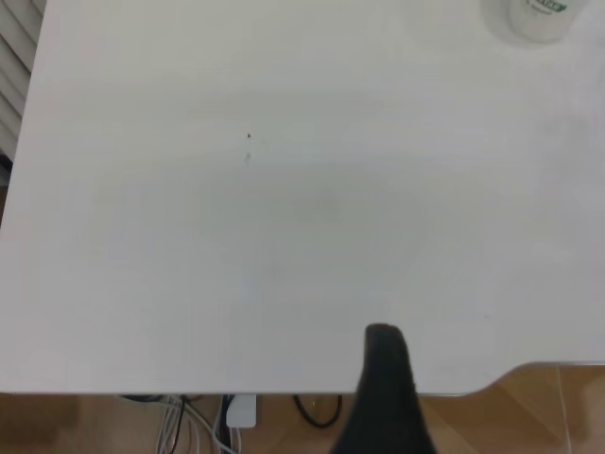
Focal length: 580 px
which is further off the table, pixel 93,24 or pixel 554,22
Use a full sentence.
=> The one that's higher is pixel 554,22.
